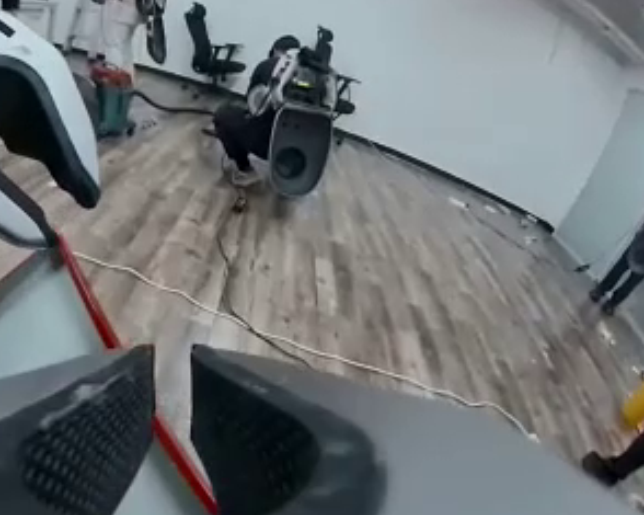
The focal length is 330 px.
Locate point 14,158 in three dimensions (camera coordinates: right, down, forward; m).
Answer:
(-1.532, -0.461, 1.137)

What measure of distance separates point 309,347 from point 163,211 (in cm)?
89.6

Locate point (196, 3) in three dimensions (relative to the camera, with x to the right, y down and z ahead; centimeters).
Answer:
(-123.5, -297.9, 299.6)

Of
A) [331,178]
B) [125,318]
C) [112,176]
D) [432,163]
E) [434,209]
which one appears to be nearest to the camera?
[125,318]

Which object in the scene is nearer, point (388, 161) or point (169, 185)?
point (169, 185)

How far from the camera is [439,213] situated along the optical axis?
3.294 metres

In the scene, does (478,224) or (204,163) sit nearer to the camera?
(204,163)

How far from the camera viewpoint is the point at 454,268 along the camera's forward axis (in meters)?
2.439

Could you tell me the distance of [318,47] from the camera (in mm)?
3426

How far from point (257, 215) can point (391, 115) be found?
302.9 cm

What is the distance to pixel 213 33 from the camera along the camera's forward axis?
3.265 m

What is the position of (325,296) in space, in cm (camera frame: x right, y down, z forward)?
(1.6, 17.2, 154.1)

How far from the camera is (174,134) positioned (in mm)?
2211

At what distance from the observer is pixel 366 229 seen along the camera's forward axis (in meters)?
2.306

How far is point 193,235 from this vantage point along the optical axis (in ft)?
4.669

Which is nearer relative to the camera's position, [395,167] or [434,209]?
[434,209]

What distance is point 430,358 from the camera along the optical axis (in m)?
1.557

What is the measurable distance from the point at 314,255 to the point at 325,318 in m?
0.424

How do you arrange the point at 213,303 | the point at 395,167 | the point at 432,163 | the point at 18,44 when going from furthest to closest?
the point at 432,163
the point at 395,167
the point at 213,303
the point at 18,44

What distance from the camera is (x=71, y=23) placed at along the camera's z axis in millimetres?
2731

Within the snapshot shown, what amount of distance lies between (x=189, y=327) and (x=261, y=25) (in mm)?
3698

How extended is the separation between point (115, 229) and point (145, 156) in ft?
2.636

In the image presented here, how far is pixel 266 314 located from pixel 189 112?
2367 mm
